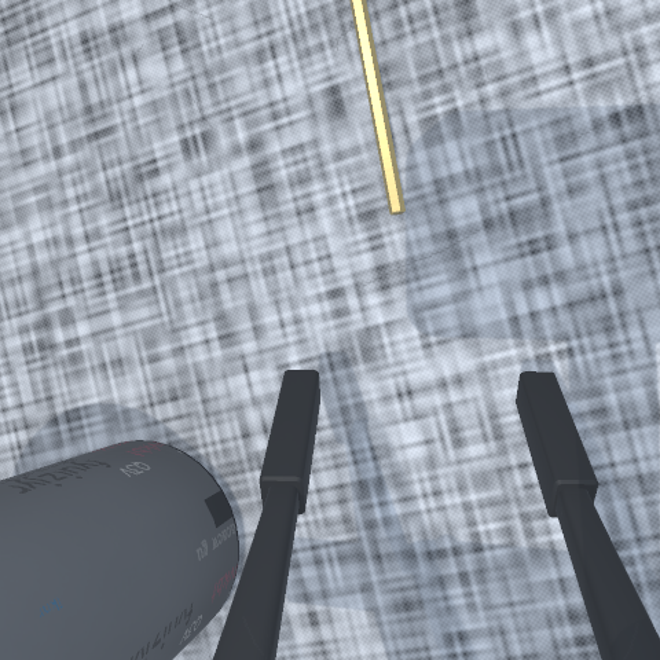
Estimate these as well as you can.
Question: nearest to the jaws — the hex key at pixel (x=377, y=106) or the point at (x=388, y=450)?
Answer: the point at (x=388, y=450)

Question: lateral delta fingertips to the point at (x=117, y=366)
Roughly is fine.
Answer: left by 79 mm

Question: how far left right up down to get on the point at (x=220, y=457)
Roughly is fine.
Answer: left by 49 mm; down by 34 mm

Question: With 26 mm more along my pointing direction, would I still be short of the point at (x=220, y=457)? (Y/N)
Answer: N

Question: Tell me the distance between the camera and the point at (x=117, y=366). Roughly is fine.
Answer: 168 mm

